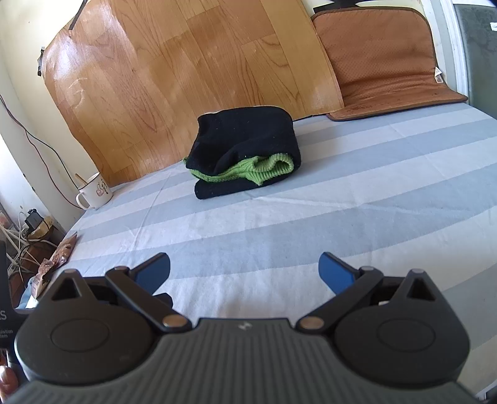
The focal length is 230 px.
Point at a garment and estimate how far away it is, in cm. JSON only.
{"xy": [264, 138], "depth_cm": 32.5}
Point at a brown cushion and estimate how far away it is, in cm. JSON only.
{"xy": [380, 51], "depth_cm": 39.5}
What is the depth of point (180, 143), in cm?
61.3
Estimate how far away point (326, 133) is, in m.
0.402
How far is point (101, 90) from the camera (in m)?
0.513
